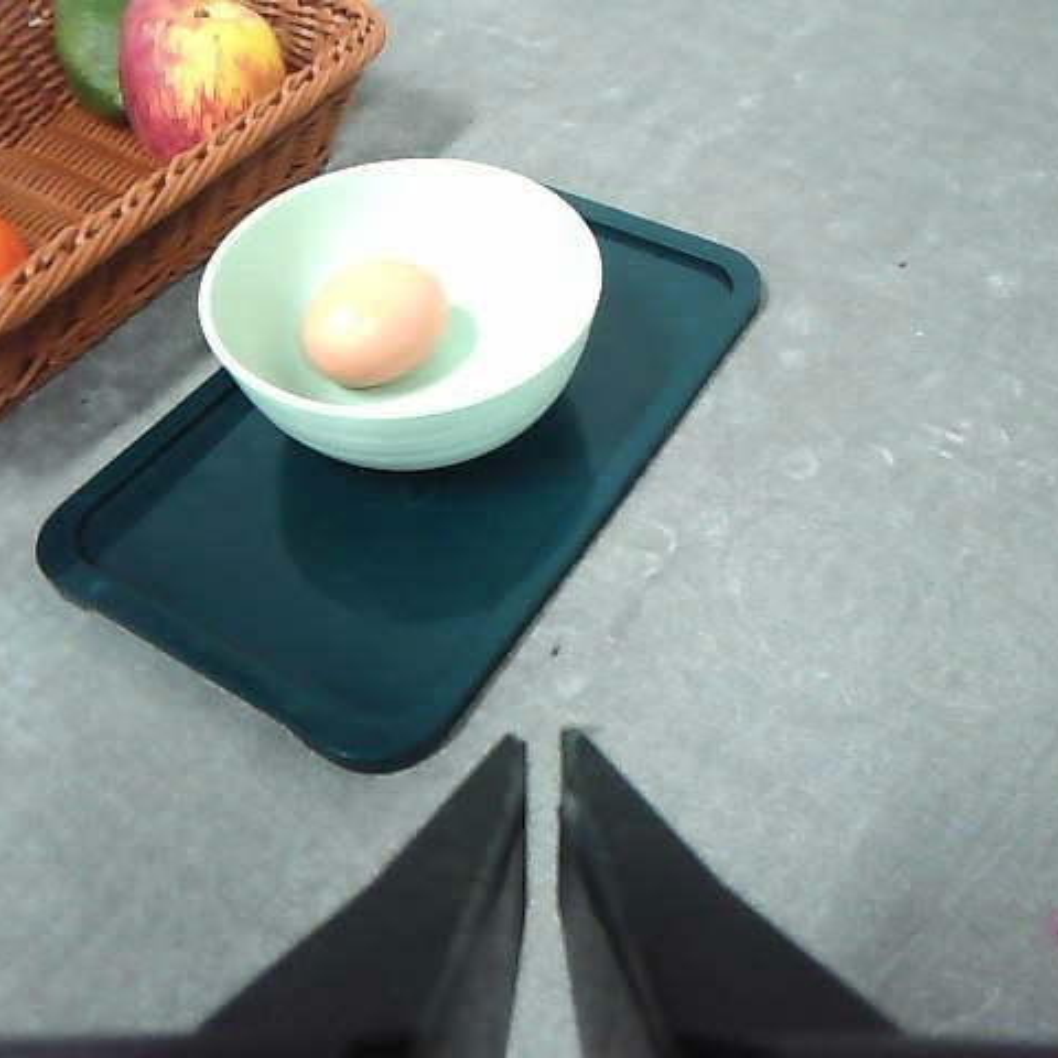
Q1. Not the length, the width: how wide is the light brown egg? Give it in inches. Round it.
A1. From the image, the width of the light brown egg is estimated at 2 inches.

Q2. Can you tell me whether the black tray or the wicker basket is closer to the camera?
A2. From the camera's viewpoint, the closer of the black tray and the wicker basket is the black tray.

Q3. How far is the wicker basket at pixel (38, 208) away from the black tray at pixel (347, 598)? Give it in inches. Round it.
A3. The real-world distance between the wicker basket and the black tray is approximately 11 inches.

